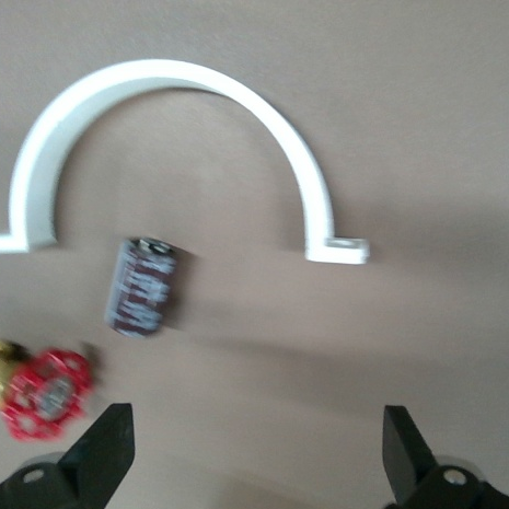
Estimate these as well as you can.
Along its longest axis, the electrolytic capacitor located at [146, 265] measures 0.051 m.
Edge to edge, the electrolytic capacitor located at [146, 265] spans 0.029 m.
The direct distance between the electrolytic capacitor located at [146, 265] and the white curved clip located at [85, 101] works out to 0.083 m.
